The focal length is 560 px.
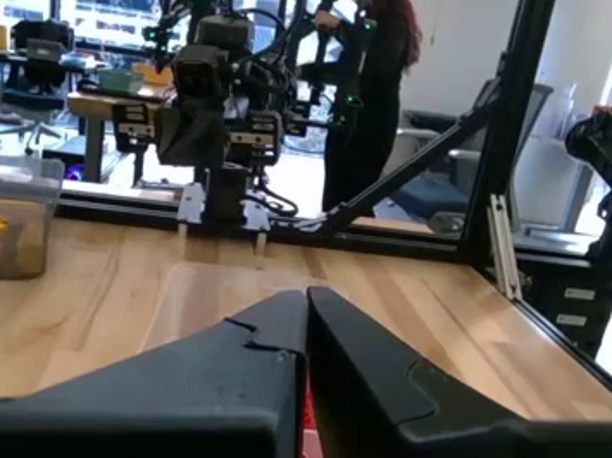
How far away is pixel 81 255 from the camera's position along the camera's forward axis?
617mm

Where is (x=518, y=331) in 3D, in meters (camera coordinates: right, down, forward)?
(0.232, 0.113, 0.644)

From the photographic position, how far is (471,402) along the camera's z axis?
0.07 metres

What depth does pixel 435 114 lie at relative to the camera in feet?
13.62

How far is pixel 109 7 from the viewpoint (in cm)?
373.1

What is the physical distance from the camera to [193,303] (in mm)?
558

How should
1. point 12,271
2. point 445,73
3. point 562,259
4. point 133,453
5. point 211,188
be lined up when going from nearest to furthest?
point 133,453 < point 12,271 < point 211,188 < point 562,259 < point 445,73

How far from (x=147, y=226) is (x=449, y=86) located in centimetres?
376.6

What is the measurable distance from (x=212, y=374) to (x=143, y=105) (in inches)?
22.56

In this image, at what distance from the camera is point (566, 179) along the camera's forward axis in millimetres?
4245

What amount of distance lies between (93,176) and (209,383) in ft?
6.94

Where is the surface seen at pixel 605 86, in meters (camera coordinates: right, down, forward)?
(2.086, -1.001, 4.085)

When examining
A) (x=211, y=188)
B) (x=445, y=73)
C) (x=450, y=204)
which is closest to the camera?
(x=211, y=188)

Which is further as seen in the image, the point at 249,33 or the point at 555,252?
the point at 555,252

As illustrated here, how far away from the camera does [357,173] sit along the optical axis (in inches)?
92.97

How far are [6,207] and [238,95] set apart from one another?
29.8cm

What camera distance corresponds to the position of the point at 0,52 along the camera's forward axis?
347.8cm

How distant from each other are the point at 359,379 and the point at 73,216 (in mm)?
735

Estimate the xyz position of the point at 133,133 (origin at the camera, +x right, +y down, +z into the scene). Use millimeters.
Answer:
(-191, -106, 598)

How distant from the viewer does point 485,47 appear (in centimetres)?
410.5

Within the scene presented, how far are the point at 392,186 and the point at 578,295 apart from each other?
33.6 centimetres

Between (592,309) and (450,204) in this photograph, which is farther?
(450,204)

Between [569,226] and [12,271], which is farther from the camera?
[569,226]
